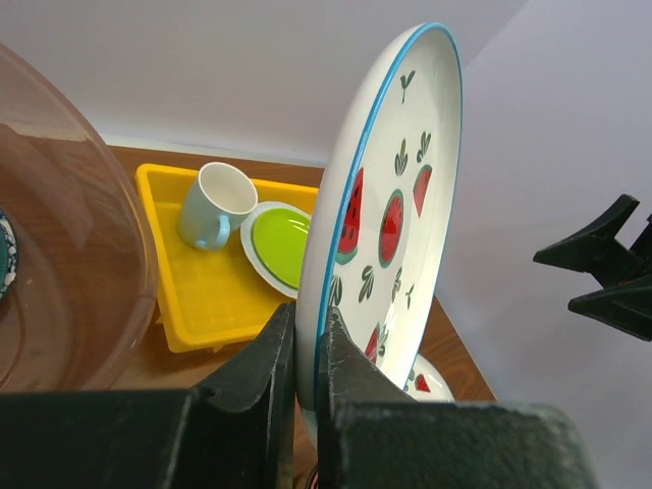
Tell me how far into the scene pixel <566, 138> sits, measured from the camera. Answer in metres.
~0.74 metres

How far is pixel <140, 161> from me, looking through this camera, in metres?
~0.58 metres

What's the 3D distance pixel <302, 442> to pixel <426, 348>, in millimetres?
~346 millimetres

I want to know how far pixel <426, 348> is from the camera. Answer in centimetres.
~75 centimetres

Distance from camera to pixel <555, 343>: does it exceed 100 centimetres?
no

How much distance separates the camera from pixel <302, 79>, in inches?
~26 inches

